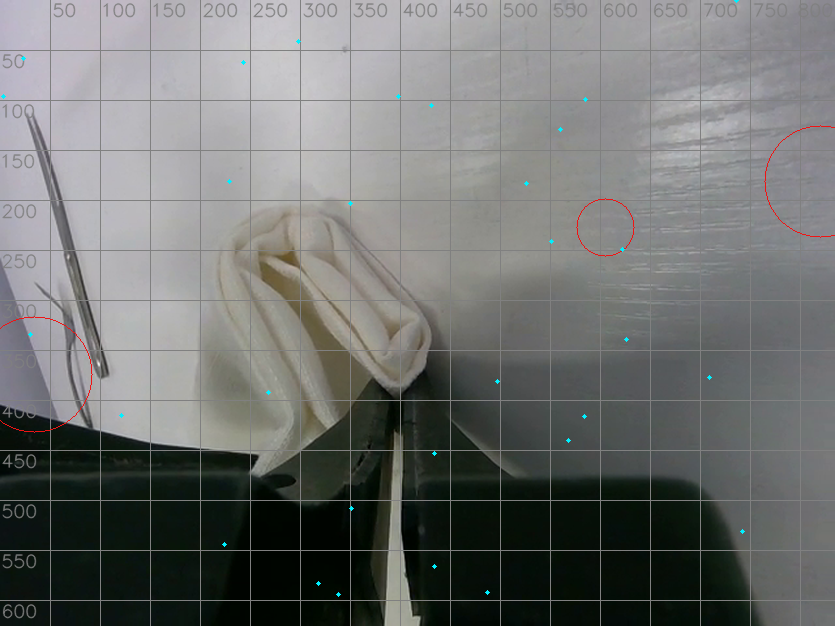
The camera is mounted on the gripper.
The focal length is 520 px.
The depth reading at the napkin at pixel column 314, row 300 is 14.4cm.
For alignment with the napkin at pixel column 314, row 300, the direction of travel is left.
